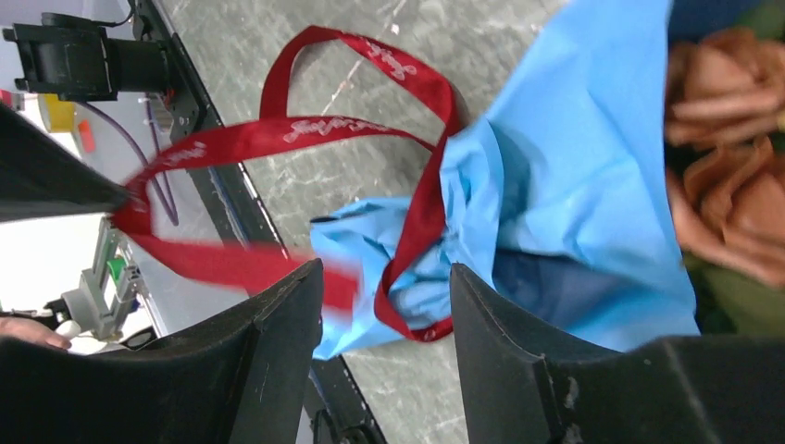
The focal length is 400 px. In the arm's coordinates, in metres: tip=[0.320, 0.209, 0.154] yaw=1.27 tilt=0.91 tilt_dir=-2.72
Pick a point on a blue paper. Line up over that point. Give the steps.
Blue paper: pixel (552, 171)
Spot straight below the gripper: (491, 227)
Error right in the image ≈ 0.019 m
Error up in the image ≈ 0.029 m
Image right, in the arm's axes = (cos(yaw), sin(yaw)) = (cos(1.27), sin(1.27)) = (0.296, 0.955)
Image up, in the arm's axes = (-sin(yaw), cos(yaw)) = (-0.955, 0.296)
Move = error right · image right + error up · image up = 0.019 · (0.296, 0.955) + 0.029 · (-0.955, 0.296) = (-0.022, 0.027) m
Target = tip + move = (0.320, 0.209) + (-0.022, 0.027) = (0.298, 0.236) m
Length of the move = √((-0.022)² + 0.027²) = 0.035 m
Already lined up (within 0.02 m)? 0.035 ≥ 0.02, so no
